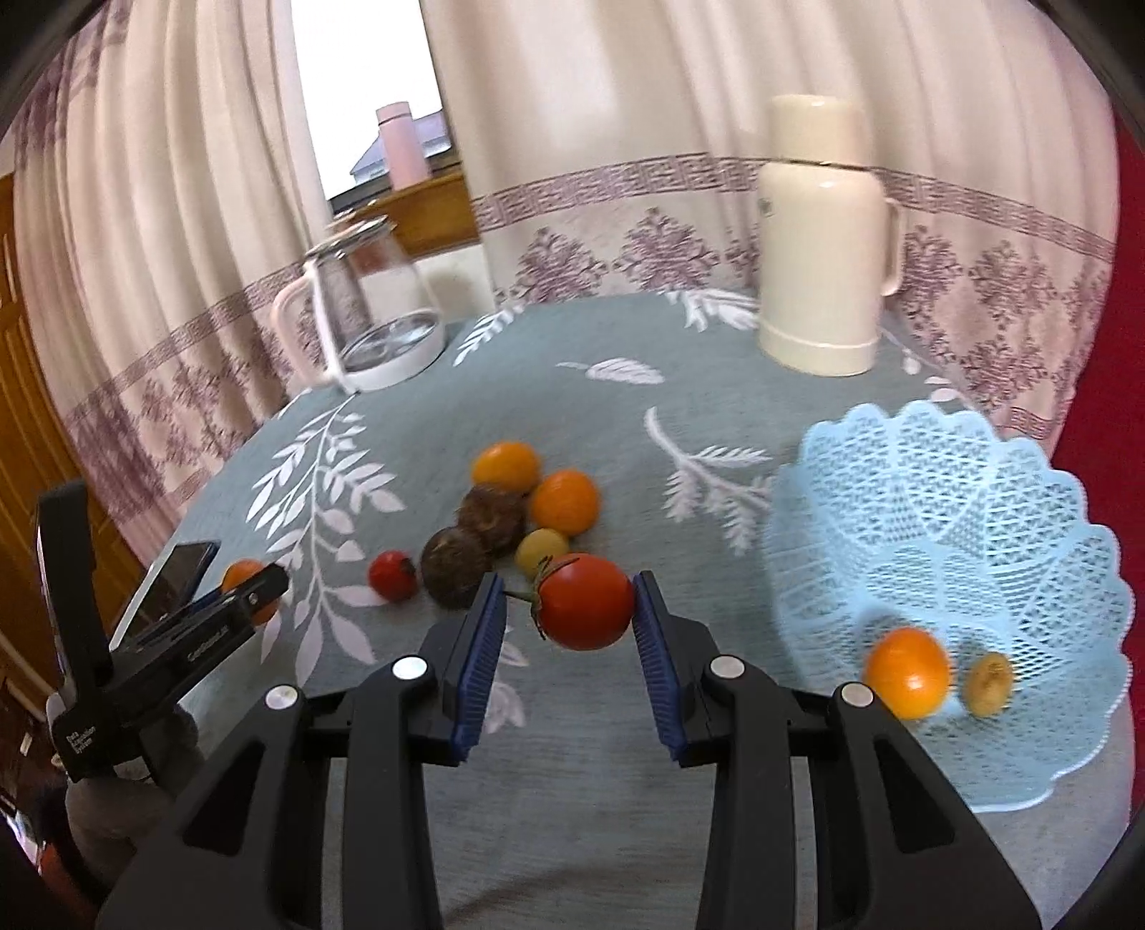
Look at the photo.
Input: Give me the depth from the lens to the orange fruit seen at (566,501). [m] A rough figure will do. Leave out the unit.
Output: 0.24
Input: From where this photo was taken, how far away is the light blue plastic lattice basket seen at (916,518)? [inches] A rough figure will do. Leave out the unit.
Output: 8
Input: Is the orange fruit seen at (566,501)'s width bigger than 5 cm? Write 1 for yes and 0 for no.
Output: 0
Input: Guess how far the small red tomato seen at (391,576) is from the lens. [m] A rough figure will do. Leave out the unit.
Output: 0.23
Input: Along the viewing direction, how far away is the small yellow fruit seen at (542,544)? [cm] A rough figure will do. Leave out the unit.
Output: 23
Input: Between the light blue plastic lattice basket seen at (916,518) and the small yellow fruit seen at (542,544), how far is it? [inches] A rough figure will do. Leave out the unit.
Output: 8
